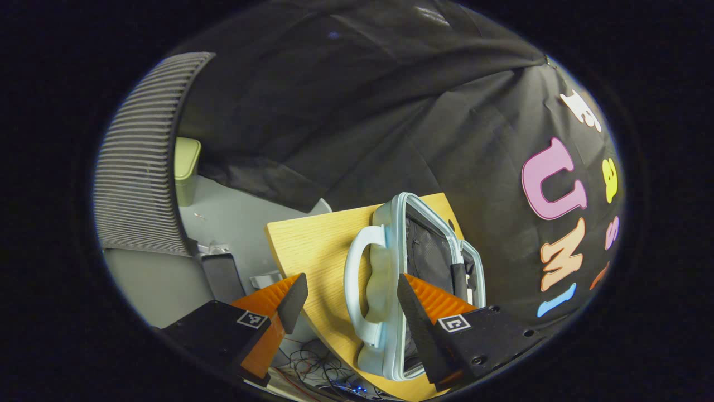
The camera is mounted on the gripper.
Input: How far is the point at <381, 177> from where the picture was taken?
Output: 34.5 inches.
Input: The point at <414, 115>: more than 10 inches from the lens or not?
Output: Yes.
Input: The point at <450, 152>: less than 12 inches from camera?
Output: No.
